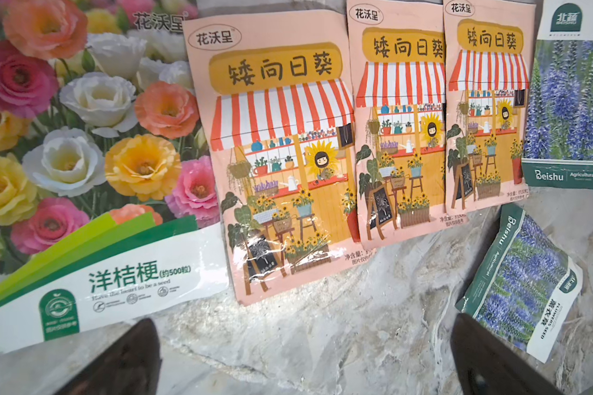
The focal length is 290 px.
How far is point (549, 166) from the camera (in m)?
0.28
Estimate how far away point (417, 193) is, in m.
0.24
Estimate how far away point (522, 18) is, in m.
0.27
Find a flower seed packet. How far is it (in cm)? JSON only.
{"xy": [272, 81], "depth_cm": 18.8}
